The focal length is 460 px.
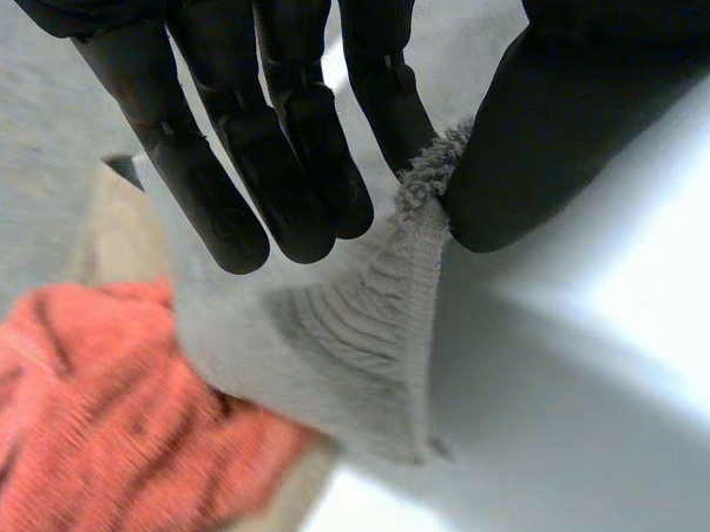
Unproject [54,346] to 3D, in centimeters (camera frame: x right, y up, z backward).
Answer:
(-18.3, -4.9, -28.1)

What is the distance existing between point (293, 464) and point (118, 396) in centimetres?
8.3

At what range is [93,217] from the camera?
1.379 feet

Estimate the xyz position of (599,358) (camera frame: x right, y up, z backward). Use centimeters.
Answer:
(8.6, -3.2, -16.1)

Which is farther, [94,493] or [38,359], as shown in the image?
[38,359]

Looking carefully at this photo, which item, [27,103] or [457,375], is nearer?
[457,375]

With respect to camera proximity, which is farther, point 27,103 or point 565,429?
point 27,103

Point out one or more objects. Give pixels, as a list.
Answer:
- grey towel (323,335)

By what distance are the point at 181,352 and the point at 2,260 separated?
0.428 m

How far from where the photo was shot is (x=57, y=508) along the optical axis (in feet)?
0.583

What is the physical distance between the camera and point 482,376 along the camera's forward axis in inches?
7.17

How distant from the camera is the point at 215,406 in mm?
213

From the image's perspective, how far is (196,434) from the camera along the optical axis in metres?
0.202

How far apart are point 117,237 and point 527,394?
14.32 inches

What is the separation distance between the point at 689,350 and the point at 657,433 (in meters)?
0.029

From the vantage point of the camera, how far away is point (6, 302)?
54.0 cm

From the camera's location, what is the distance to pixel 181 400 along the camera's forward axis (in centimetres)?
21.0

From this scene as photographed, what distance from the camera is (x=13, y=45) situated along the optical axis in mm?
479
